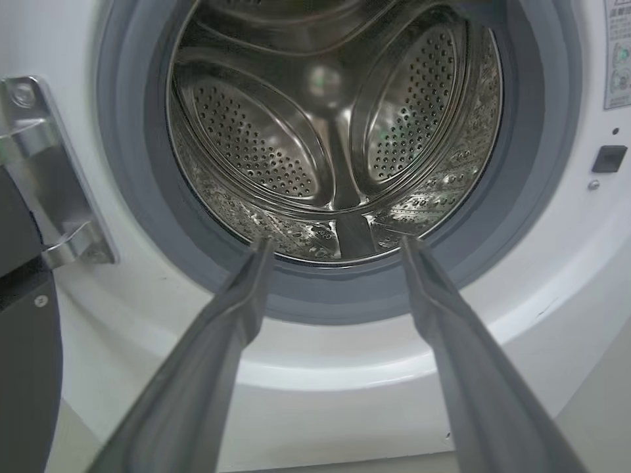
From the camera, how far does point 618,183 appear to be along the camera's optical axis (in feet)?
0.809

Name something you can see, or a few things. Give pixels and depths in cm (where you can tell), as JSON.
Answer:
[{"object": "bare perforated steel drum", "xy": [332, 132], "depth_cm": 61.5}, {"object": "grey rubber ring", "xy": [542, 170]}]

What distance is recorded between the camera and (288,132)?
616 millimetres

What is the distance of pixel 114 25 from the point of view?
0.191m

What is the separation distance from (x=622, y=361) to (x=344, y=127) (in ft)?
2.368

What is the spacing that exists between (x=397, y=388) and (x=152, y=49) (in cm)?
38.6

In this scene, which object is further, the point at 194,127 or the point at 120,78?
the point at 194,127

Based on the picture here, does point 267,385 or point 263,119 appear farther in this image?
point 263,119

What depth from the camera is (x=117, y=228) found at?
0.884 ft

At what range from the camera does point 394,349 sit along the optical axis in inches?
14.20

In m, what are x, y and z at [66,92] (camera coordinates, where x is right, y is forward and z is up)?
(-0.159, 0.212, 0.092)

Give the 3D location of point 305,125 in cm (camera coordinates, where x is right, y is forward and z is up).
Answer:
(-2.0, 60.5, 20.7)

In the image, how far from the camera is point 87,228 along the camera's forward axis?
0.259 meters

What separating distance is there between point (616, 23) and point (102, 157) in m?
0.358

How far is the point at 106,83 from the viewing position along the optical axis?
208mm

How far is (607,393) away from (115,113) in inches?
32.44

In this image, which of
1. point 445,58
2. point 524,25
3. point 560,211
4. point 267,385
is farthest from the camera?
point 445,58

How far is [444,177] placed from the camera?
591 mm
